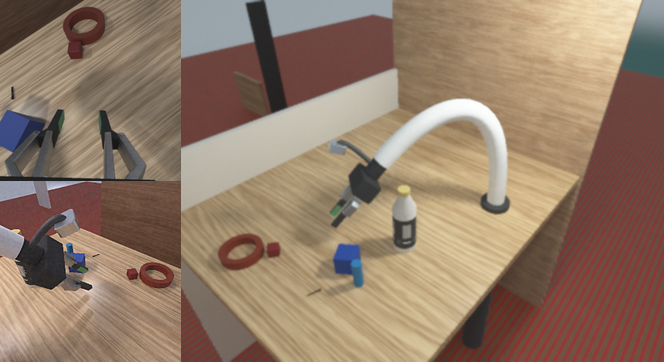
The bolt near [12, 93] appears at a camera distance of 28.5 cm.
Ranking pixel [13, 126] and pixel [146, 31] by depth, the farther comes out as pixel [146, 31].
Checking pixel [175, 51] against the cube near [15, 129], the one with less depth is the cube near [15, 129].
